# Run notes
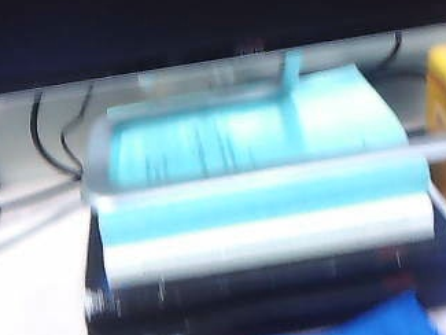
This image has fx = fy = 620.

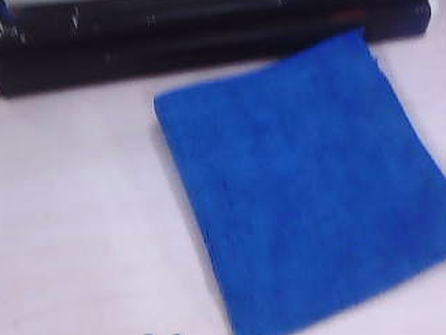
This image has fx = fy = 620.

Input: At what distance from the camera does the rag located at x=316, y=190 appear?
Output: 38.3 centimetres.
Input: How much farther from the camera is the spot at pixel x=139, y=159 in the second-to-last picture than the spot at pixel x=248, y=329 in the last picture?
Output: 17.3 centimetres.
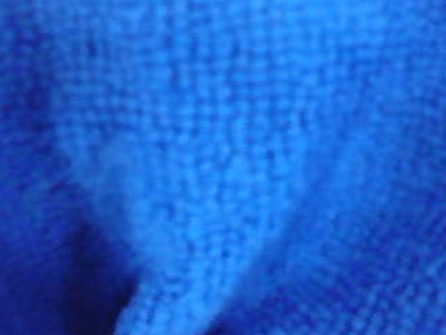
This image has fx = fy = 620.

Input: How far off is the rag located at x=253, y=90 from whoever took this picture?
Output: 9.1 centimetres.
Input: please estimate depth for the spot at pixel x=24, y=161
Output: 9.7 centimetres.
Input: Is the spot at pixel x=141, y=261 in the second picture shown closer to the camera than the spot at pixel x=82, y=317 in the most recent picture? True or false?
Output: False.
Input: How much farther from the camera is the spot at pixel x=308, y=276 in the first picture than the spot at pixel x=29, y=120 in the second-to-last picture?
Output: 7.6 centimetres.
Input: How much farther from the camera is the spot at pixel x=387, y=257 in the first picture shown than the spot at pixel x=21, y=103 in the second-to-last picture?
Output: 7.5 centimetres.
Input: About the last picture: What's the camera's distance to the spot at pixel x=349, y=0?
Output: 9.0 centimetres.
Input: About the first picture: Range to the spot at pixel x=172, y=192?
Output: 47.4 centimetres.
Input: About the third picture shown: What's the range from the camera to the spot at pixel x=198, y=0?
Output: 8.8 centimetres.
